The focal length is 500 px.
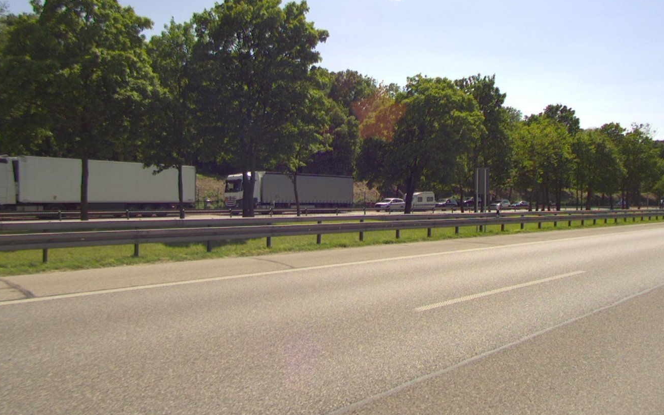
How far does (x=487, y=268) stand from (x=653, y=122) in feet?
272

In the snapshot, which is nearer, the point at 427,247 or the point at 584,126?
the point at 427,247

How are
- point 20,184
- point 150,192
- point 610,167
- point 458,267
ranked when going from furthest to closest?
1. point 610,167
2. point 150,192
3. point 20,184
4. point 458,267

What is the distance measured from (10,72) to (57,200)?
19479mm

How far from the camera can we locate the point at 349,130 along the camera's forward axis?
6251 cm

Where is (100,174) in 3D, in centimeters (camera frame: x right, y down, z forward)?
(-1641, -227, 3470)

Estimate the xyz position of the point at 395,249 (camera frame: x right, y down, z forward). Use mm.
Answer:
(1845, 1180, 14908)

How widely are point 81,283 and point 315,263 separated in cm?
500

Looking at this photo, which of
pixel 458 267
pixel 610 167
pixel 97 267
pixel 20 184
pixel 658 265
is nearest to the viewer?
pixel 97 267

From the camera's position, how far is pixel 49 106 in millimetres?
18235

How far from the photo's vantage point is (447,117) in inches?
1541

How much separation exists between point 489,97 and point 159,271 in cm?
3992

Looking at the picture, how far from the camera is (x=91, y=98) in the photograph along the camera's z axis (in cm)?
1670

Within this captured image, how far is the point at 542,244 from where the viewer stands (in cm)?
1714

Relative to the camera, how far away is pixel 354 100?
74422mm

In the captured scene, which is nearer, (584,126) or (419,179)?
(419,179)

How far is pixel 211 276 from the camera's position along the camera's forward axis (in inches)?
367

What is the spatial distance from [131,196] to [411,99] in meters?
21.5

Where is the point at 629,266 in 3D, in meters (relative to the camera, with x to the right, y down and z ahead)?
(6.64, 1.26, 11.67)

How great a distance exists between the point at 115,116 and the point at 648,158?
251 ft

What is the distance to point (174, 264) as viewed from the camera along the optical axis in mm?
11000

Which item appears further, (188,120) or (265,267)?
(188,120)

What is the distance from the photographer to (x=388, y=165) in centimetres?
3702
